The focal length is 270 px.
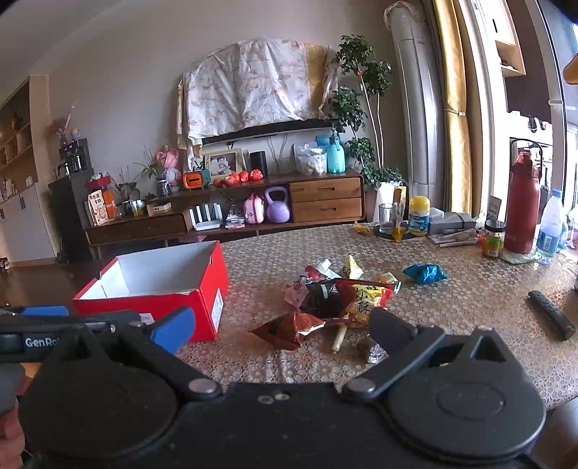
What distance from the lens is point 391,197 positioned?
1823 mm

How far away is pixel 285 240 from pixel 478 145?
151.9 centimetres

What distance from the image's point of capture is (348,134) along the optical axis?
1885 mm

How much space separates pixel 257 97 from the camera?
1.776 metres

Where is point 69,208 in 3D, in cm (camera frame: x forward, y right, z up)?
(202.7, -212.1, 37.2)

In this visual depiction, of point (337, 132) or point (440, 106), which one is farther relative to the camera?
point (337, 132)

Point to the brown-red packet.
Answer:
(289, 330)

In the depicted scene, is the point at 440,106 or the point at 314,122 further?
the point at 314,122

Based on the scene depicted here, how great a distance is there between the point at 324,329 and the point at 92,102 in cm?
299.4

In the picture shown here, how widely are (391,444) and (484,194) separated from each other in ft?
6.419

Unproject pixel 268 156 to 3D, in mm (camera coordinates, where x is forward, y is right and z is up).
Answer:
(2126, -121, 731)

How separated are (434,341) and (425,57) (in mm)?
2020

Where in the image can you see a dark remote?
(554, 318)

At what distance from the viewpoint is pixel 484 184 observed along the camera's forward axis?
1391mm

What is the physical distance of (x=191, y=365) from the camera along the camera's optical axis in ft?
1.252

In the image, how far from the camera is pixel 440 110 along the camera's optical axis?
1.437 metres

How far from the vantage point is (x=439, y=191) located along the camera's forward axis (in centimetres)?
165.9

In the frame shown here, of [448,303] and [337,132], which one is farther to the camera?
[337,132]

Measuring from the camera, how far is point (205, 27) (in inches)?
64.90
